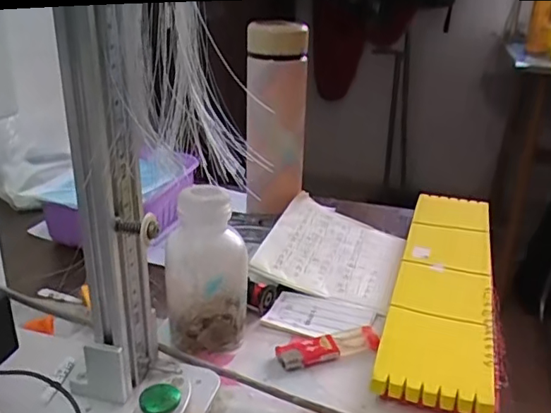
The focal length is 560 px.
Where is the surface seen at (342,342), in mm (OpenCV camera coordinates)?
(54, 109, 450)

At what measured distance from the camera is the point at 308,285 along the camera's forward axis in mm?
522

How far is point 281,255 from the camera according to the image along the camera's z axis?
1.766 feet

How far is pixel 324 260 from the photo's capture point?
55.5 centimetres

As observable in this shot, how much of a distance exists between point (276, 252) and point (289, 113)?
156 millimetres

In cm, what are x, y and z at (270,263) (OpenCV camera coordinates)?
(-0.5, 5.4, 53.0)

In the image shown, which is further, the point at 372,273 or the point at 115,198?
the point at 372,273

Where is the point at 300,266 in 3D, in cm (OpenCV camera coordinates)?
(2.4, 5.8, 53.9)

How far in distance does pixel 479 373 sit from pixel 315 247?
0.215 meters

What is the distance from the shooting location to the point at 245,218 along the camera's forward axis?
61.8cm

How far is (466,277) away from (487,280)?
17 mm

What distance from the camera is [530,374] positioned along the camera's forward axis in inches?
50.64

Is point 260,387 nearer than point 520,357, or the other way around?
point 260,387

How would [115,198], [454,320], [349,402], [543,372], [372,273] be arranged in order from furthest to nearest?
[543,372] > [372,273] > [454,320] > [349,402] > [115,198]

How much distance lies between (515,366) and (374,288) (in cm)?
94.8

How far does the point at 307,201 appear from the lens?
0.612 meters

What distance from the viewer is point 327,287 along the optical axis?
0.519m

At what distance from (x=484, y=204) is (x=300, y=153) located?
0.704 feet

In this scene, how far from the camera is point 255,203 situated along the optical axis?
654 mm

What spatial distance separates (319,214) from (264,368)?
8.87 inches

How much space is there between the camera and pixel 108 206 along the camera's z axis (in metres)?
0.317

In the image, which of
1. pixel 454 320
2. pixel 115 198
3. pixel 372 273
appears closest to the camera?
pixel 115 198
